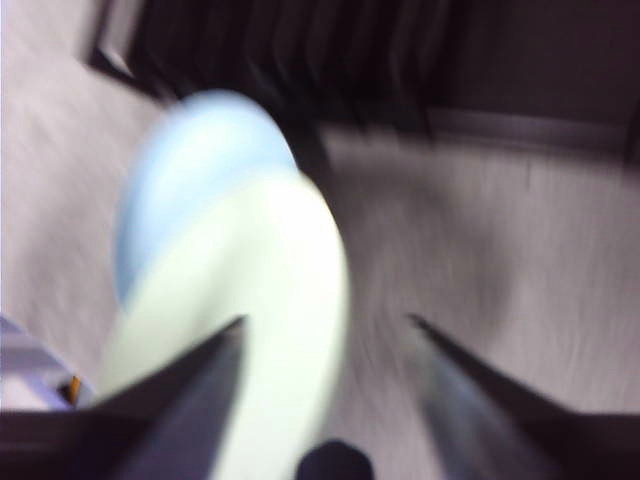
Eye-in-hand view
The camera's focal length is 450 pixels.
The range from the camera to the point at x=177, y=228 is 389 mm.
The range from the camera to the point at x=37, y=19 is 618 mm.
The range from the camera to the point at x=498, y=103 is 257 mm.
